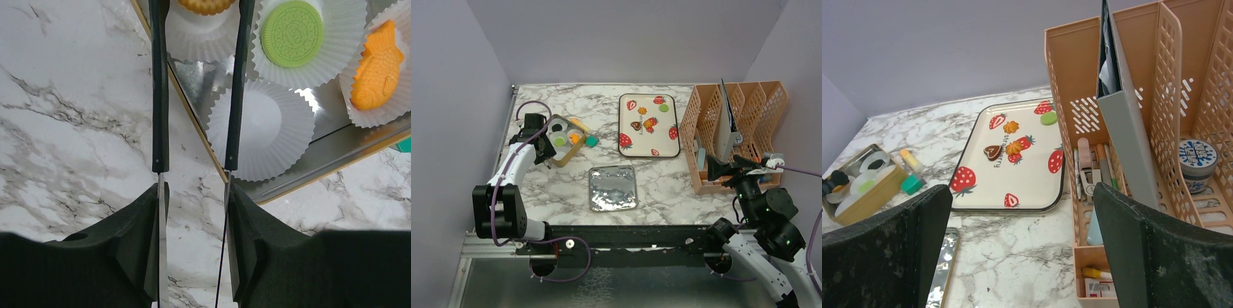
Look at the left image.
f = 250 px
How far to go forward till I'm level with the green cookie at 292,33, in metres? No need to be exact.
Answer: 0.10 m
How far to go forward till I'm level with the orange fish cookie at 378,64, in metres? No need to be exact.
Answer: 0.09 m
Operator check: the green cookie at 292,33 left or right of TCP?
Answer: right
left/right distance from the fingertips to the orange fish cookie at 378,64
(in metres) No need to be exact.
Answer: right by 0.13 m
